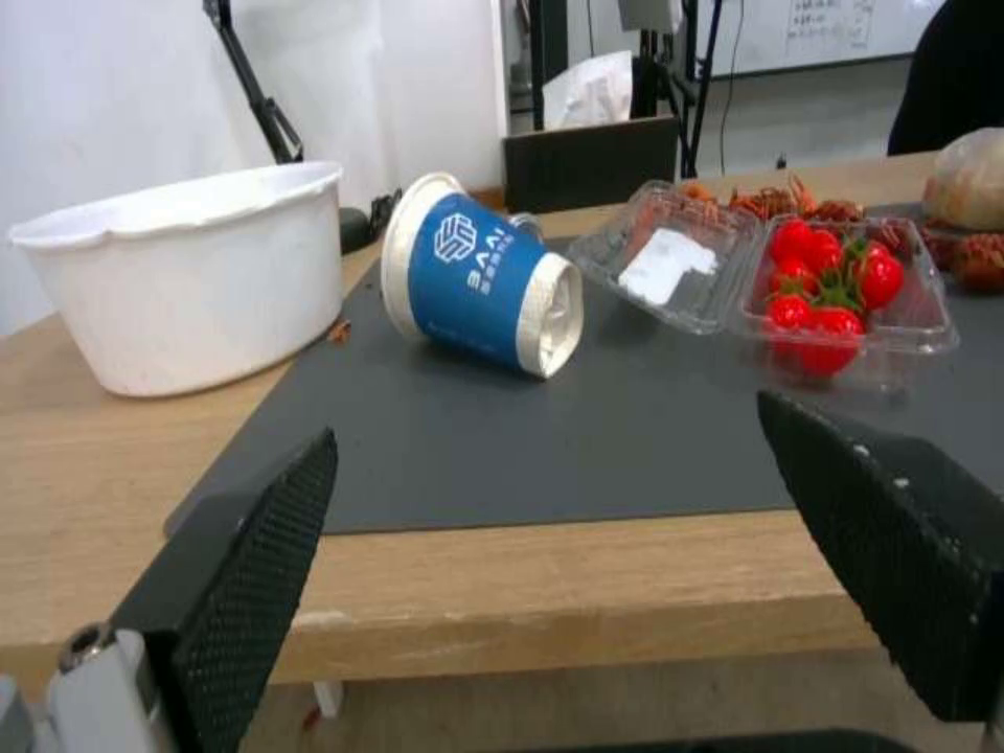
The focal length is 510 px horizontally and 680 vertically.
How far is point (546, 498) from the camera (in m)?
0.232
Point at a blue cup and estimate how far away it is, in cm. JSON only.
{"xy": [482, 281], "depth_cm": 30.4}
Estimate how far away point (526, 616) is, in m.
0.185
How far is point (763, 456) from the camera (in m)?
0.238
